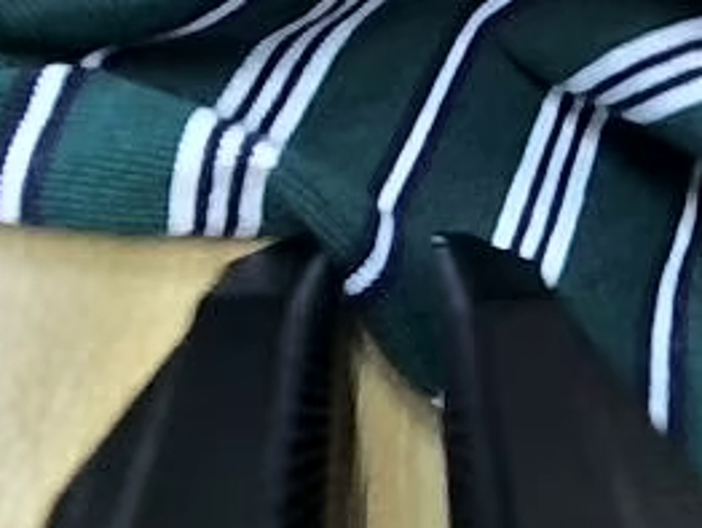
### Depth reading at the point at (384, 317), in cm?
The distance between the lens and the point at (384, 317) is 9.9 cm.

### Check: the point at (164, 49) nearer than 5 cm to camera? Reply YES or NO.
NO

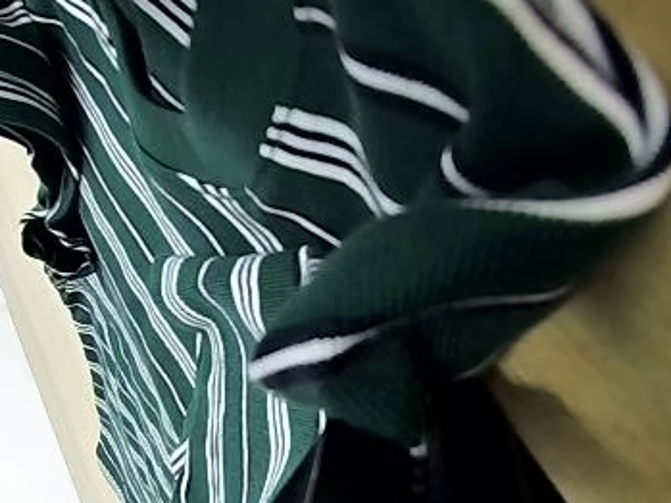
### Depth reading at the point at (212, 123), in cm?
The distance between the lens and the point at (212, 123) is 14.1 cm.

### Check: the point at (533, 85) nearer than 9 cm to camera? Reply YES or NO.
YES

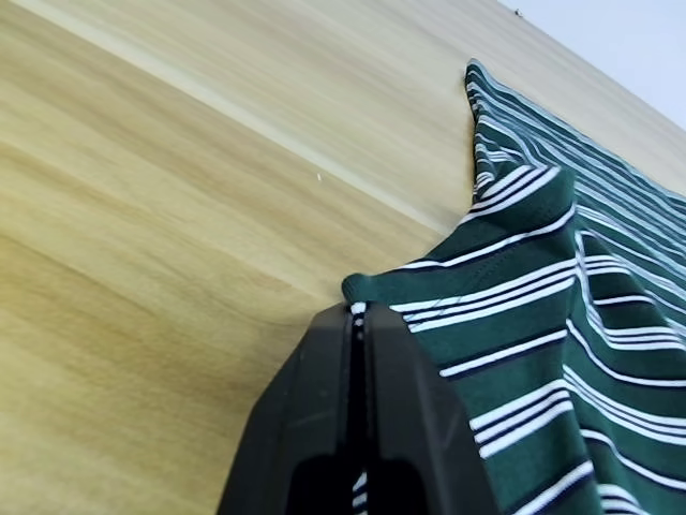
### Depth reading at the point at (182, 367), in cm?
The distance between the lens and the point at (182, 367) is 7.5 cm.

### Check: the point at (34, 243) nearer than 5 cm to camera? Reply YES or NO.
NO

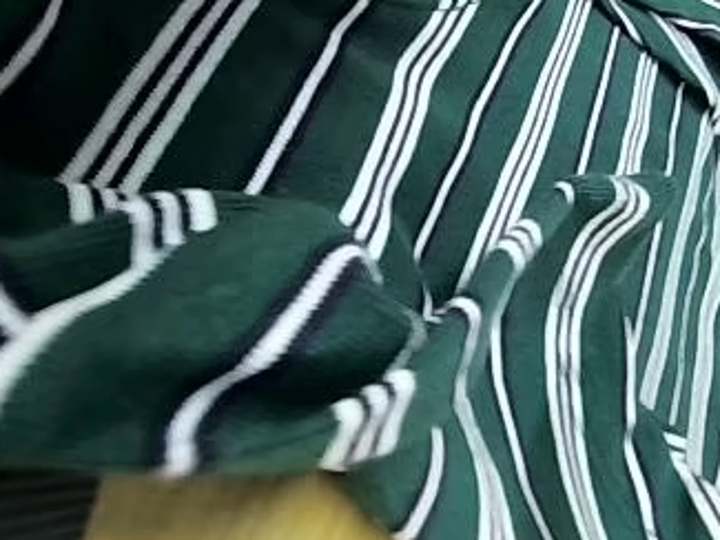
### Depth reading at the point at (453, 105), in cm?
The distance between the lens and the point at (453, 105) is 15.7 cm.

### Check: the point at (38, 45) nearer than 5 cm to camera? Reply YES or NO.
NO

